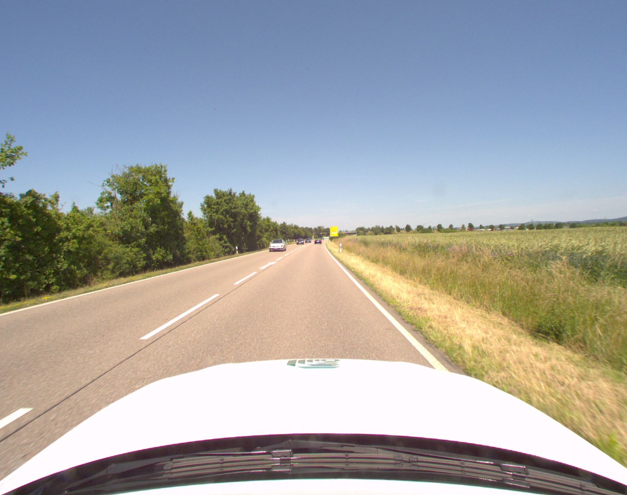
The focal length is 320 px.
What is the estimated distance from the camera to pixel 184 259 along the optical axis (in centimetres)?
2181

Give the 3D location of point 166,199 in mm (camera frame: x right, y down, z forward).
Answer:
(-8659, -2824, 18881)

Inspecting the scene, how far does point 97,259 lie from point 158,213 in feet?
16.1

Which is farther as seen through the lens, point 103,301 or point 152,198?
point 152,198

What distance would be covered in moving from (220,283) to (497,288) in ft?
27.3

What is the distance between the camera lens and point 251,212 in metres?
38.2

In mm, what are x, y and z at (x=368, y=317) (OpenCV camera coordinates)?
(1039, 1308, 6215)

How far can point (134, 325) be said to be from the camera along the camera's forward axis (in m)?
5.81

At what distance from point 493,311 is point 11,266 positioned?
13237 millimetres

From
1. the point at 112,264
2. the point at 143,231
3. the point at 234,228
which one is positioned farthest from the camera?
the point at 234,228

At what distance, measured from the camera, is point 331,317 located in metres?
6.42

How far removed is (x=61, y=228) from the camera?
37.9 ft

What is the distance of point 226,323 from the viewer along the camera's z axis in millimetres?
5851

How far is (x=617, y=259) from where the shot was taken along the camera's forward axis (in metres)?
7.81

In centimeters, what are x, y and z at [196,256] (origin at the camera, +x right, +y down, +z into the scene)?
(-890, 66, 2452)

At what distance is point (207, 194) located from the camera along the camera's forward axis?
34.5 m

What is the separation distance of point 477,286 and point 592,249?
3.29 meters

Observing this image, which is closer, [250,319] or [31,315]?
[250,319]

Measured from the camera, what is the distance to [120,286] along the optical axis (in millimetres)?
10954

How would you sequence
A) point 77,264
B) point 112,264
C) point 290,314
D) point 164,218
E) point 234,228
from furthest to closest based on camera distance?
1. point 234,228
2. point 164,218
3. point 112,264
4. point 77,264
5. point 290,314

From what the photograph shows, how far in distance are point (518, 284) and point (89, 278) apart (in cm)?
1500

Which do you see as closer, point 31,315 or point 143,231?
point 31,315

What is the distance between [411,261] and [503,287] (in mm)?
7517
